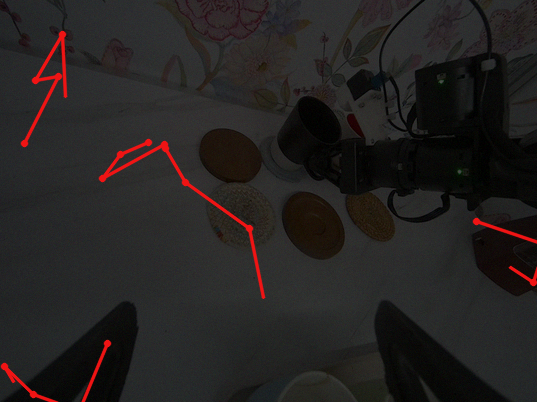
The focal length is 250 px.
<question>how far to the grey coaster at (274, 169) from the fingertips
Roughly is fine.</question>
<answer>14 inches</answer>
